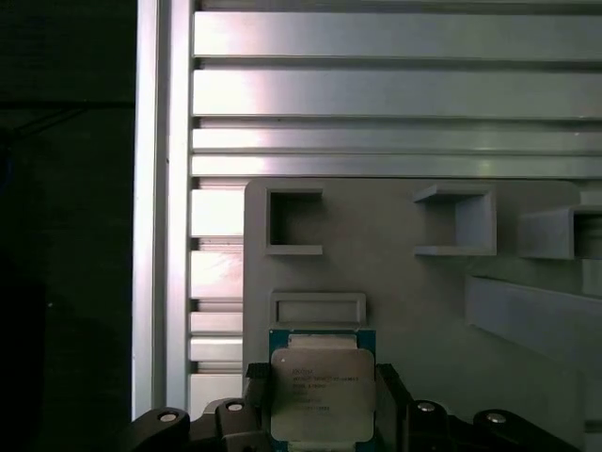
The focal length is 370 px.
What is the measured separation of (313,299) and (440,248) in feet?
0.26

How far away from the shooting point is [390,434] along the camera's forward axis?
0.397ft

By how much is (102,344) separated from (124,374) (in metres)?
0.10

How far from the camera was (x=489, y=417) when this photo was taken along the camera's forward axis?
107 mm

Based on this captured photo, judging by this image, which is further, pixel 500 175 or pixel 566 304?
pixel 500 175

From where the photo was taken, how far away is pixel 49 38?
1088 millimetres

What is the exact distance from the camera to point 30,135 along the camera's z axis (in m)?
1.08

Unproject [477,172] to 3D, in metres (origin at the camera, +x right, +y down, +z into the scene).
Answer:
(0.118, -0.038, 0.245)

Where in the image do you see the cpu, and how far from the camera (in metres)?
(320, 395), 0.150 metres

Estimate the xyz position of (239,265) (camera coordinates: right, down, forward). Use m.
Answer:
(-0.039, 0.023, 0.243)

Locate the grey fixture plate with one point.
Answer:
(403, 282)

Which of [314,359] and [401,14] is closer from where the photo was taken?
[314,359]

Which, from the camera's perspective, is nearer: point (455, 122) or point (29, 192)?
point (455, 122)

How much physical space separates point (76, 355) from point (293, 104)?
3.645ft

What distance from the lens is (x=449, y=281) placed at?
0.777 feet

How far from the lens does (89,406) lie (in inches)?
41.20

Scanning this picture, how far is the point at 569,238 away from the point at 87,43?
129.9 centimetres

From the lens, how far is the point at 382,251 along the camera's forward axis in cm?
23.7

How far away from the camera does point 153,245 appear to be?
0.790 feet
